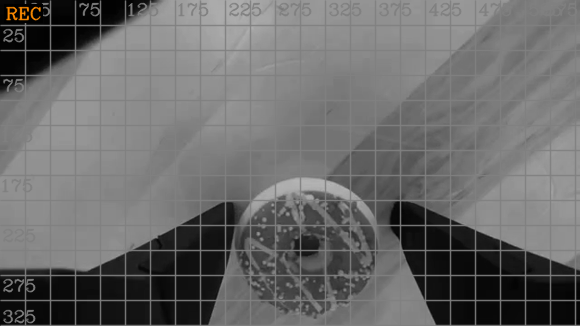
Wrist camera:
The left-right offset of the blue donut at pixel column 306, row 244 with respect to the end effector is 0.6 cm left.
